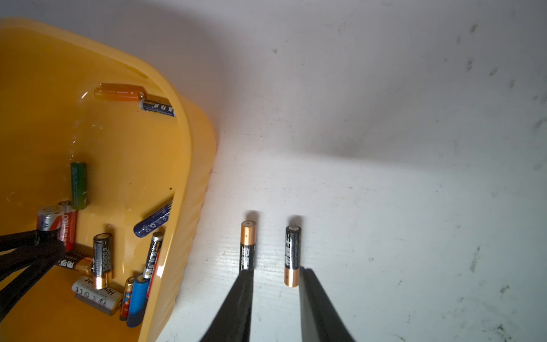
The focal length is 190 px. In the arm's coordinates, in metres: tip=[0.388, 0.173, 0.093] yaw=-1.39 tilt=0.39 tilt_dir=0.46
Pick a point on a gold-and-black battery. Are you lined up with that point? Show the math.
Gold-and-black battery: pixel (293, 232)
Where the gripper would land: (283, 222)
Gap right in the picture ~ 0.008 m
Gap up in the picture ~ -0.004 m
Picture right, in the arm's axes = (cos(yaw), sin(yaw)) = (cos(-1.39), sin(-1.39)) = (0.180, -0.984)
Picture up, in the arm's axes = (-sin(yaw), cos(yaw)) = (0.984, 0.180)
Move = gap right * picture right + gap up * picture up = 0.008 * (0.180, -0.984) + (-0.004) * (0.984, 0.180) = (-0.002, -0.009) m
New position = tip + move = (0.388, 0.173) + (-0.002, -0.009) = (0.386, 0.164) m
Distance to move = sqrt((-0.002)**2 + (-0.009)**2) = 0.009 m
Lined up (within 0.02 m)? 0.009 < 0.02, so yes
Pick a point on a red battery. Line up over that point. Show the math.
Red battery: pixel (67, 233)
Where the gripper would land: (283, 222)
Gap right in the picture ~ -0.214 m
Gap up in the picture ~ -0.018 m
Picture right, in the arm's axes = (cos(yaw), sin(yaw)) = (cos(-1.39), sin(-1.39)) = (0.180, -0.984)
Picture up, in the arm's axes = (-sin(yaw), cos(yaw)) = (0.984, 0.180)
Move = gap right * picture right + gap up * picture up = -0.214 * (0.180, -0.984) + (-0.018) * (0.984, 0.180) = (-0.056, 0.207) m
New position = tip + move = (0.388, 0.173) + (-0.056, 0.207) = (0.332, 0.380) m
Distance to move = sqrt((-0.056)**2 + 0.207**2) = 0.214 m
Lined up before moving (within 0.02 m)? 0.214 >= 0.02, so no
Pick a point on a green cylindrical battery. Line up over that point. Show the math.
Green cylindrical battery: pixel (77, 166)
Where the gripper would land: (283, 222)
Gap right in the picture ~ -0.195 m
Gap up in the picture ~ 0.045 m
Picture right, in the arm's axes = (cos(yaw), sin(yaw)) = (cos(-1.39), sin(-1.39)) = (0.180, -0.984)
Picture up, in the arm's axes = (-sin(yaw), cos(yaw)) = (0.984, 0.180)
Move = gap right * picture right + gap up * picture up = -0.195 * (0.180, -0.984) + 0.045 * (0.984, 0.180) = (0.009, 0.200) m
New position = tip + move = (0.388, 0.173) + (0.009, 0.200) = (0.397, 0.373) m
Distance to move = sqrt(0.009**2 + 0.200**2) = 0.200 m
Lined up before moving (within 0.02 m)? 0.200 >= 0.02, so no
